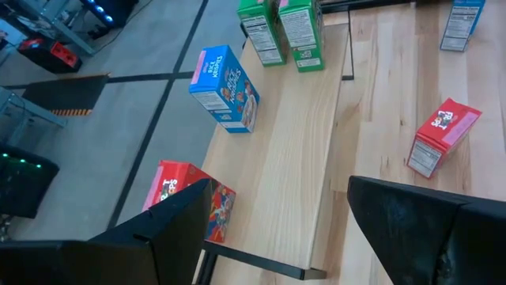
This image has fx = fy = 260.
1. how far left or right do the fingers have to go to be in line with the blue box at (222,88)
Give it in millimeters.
53 millimeters left
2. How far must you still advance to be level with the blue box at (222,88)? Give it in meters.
0.236 meters
